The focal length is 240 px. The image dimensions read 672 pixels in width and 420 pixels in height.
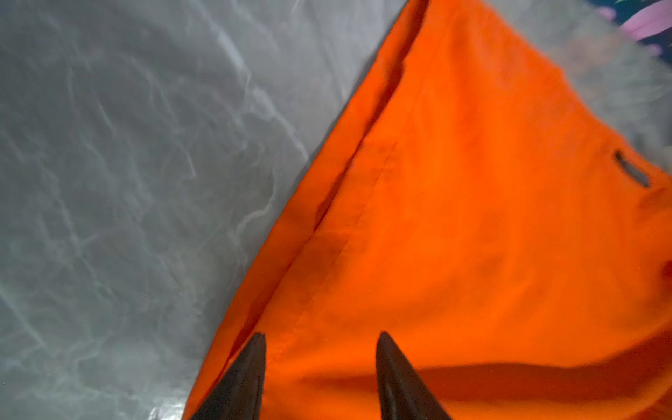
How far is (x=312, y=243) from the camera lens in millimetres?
125

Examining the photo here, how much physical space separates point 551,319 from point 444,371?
0.10 meters

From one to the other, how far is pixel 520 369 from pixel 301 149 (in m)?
0.20

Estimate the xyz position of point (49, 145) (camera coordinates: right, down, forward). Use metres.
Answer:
(-0.116, -0.027, 0.099)

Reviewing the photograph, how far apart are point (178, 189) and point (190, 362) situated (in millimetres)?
76

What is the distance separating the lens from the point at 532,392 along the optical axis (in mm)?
152

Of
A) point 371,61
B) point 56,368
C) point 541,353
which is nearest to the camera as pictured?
point 56,368

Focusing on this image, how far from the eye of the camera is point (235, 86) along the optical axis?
0.12 m

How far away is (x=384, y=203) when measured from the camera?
137 millimetres

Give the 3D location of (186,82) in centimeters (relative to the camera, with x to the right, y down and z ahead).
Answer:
(-6.6, -6.0, 11.5)

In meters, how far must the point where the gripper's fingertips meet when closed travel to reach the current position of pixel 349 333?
0.04

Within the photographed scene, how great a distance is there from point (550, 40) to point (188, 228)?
29.4 cm

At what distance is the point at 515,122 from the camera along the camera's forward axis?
169mm

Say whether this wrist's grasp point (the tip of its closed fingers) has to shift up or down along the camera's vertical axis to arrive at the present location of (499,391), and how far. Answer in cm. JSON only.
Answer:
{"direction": "down", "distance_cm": 5.3}

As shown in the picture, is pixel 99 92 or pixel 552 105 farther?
pixel 552 105

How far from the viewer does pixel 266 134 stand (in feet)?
0.41

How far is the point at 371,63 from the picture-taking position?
5.61 inches

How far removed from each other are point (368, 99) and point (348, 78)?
1.7cm

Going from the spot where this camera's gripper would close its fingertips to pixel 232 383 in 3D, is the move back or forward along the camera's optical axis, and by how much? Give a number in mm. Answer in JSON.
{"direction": "back", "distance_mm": 27}

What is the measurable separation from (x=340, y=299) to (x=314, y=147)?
0.08 m

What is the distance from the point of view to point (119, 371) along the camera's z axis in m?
0.10

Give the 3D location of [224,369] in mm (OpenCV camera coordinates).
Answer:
(-44, 66, 106)

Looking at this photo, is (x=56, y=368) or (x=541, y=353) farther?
(x=541, y=353)

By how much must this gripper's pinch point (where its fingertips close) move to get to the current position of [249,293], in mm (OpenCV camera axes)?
(-35, -14, 22)

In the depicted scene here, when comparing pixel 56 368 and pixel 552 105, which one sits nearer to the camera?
pixel 56 368

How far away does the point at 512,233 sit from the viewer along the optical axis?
0.534 feet

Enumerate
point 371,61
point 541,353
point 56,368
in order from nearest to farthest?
1. point 56,368
2. point 371,61
3. point 541,353
